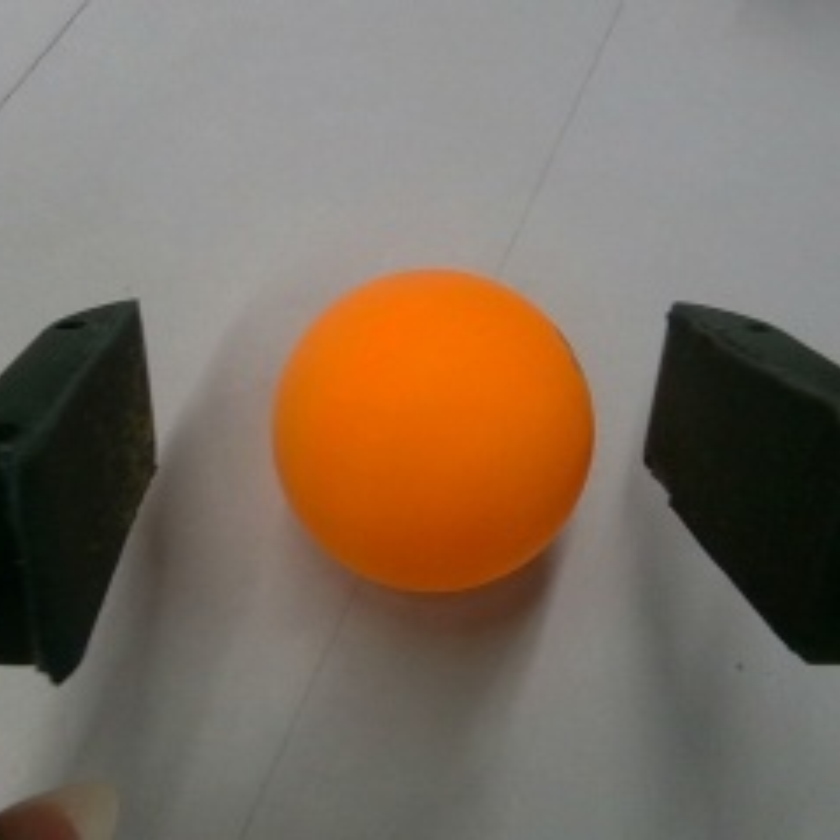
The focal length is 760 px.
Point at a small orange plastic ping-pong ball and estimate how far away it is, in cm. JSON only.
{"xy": [435, 428], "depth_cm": 8.0}
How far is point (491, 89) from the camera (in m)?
0.146
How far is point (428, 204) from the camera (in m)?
0.135
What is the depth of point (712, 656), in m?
0.112
